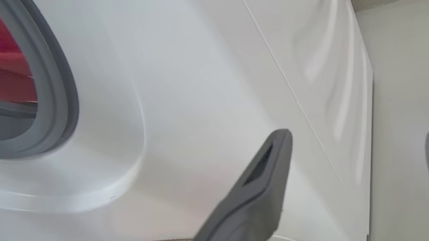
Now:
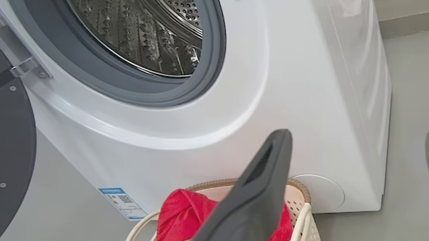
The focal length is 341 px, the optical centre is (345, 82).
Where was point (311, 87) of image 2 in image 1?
[223, 123]
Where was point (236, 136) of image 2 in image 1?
[134, 194]
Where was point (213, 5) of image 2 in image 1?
[20, 0]
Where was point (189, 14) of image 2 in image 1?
hidden
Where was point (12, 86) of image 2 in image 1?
out of view
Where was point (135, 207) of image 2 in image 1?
out of view
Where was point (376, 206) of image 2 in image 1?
out of view
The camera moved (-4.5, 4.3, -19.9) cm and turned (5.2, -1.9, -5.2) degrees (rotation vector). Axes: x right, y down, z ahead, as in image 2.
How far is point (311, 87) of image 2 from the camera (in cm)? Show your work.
Same point in image 1: (223, 123)
Lens distortion: small
With the camera's turn undone = (223, 123) rotated by (-5.2, 1.9, 5.2) degrees = (229, 143)
Parallax in x = 229 − 311 = -82 px
Pixels from centre = 229 − 345 = -116 px
Depth = (focal length × move right − pixels from centre × move ahead) ÷ parallax = (341 × (-4.5) − (-116) × (-19.9)) ÷ (-82) = (-1534.5 − 2308.4) ÷ (-82) = -3842.9 ÷ (-82) = 46.9 cm
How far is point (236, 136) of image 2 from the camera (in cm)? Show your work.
Same point in image 1: (134, 194)
Lens distortion: small
With the camera's turn undone = (134, 194) rotated by (-5.2, 1.9, 5.2) degrees = (132, 207)
Parallax in x = 132 − 236 = -104 px
Pixels from centre = 132 − 345 = -213 px
Depth = (focal length × move right − pixels from centre × move ahead) ÷ parallax = (341 × (-4.5) − (-213) × (-19.9)) ÷ (-104) = (-1534.5 − 4238.7) ÷ (-104) = -5773.2 ÷ (-104) = 55.5 cm
